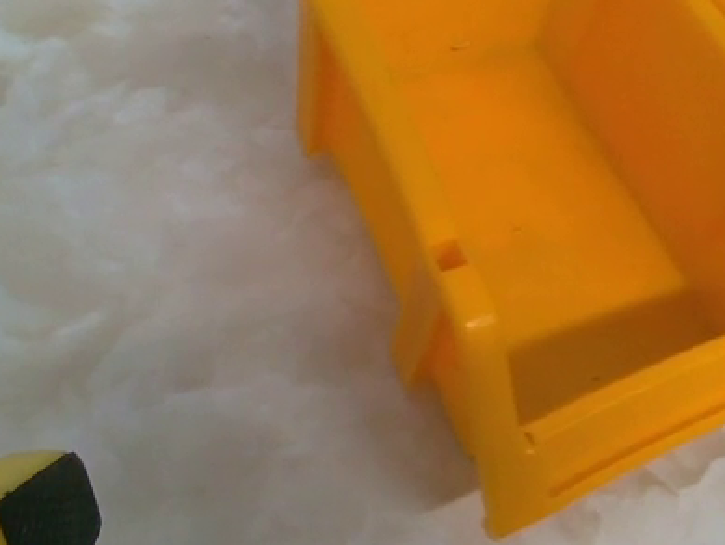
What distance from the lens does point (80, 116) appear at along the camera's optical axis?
26.5 cm

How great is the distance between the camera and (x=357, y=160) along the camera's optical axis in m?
0.237

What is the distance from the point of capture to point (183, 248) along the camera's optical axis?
0.245 metres

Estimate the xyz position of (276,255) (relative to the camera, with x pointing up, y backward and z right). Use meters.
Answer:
(0.006, -0.246, -0.028)

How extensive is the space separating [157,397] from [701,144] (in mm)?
186

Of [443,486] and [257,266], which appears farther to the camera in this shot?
[257,266]

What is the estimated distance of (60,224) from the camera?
24.5 centimetres

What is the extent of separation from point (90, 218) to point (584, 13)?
18.9cm

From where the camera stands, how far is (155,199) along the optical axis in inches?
9.92

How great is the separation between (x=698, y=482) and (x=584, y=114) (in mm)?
143

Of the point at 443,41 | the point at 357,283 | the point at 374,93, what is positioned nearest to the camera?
the point at 374,93

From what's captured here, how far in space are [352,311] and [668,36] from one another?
0.447 feet

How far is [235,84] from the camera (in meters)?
0.278

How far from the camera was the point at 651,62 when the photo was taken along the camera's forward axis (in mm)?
236

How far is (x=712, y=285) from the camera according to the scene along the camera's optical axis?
0.792 feet

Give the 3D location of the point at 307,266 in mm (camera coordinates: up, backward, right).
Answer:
(2, -245, -18)

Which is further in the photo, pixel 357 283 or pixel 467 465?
pixel 357 283

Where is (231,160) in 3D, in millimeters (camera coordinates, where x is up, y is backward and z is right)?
(39, -262, -46)

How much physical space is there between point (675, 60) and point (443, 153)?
87mm

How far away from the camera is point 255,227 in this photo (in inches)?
9.83

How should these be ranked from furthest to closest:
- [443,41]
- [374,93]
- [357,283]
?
[443,41] > [357,283] > [374,93]

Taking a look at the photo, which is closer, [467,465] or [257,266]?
[467,465]

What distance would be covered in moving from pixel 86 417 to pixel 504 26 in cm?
20.4
